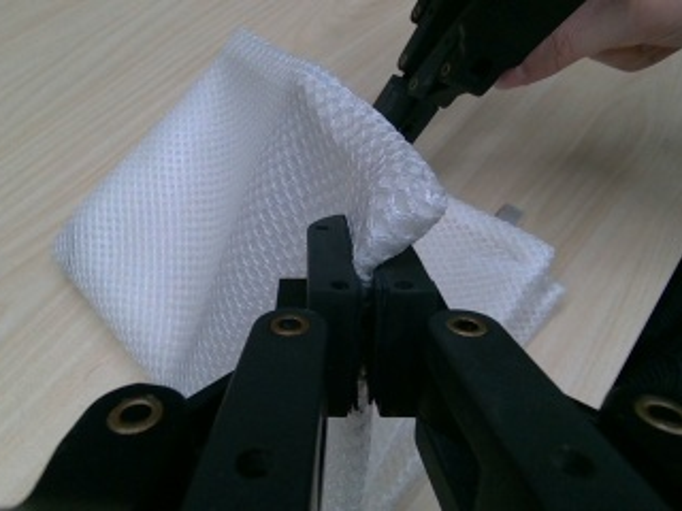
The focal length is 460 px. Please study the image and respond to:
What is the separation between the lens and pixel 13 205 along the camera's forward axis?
9.54 inches

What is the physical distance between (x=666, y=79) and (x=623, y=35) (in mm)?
173

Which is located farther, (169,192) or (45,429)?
(169,192)

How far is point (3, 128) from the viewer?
26.8cm

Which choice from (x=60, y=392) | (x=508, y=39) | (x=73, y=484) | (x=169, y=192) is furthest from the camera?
(x=169, y=192)

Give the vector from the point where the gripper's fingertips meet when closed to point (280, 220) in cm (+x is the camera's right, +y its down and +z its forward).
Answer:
(-2.6, -1.4, 4.6)

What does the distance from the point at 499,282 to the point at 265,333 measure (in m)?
0.17

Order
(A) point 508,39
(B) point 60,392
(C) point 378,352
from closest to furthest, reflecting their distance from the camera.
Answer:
(C) point 378,352 → (A) point 508,39 → (B) point 60,392

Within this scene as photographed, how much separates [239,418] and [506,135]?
10.42 inches

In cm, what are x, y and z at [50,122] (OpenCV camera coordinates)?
(-17.7, -8.1, 27.2)

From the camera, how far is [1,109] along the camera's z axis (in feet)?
0.90

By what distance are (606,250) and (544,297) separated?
0.05 m

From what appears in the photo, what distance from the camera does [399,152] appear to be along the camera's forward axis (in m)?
0.10

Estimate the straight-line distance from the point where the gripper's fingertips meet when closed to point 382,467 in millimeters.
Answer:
108

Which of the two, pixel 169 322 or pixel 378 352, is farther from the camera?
pixel 169 322

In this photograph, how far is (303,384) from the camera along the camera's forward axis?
63mm

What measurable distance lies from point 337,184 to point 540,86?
0.23 metres

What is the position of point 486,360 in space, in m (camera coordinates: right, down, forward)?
(0.021, 0.015, 0.068)

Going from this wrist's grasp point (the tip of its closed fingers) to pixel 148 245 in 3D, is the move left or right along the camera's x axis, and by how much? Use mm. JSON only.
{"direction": "left", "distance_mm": 97}

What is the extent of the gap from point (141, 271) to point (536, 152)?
0.23 metres

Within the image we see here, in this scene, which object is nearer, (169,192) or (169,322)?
(169,322)

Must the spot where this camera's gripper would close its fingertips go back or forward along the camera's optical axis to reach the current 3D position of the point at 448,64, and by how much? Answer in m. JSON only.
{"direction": "forward", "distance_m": 0.077}

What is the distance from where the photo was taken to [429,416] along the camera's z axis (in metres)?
0.08

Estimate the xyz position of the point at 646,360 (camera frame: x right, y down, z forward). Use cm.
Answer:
(14.7, 5.1, 22.8)

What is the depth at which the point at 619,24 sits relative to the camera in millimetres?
172

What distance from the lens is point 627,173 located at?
26.9cm

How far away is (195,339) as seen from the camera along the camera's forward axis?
19.2 centimetres
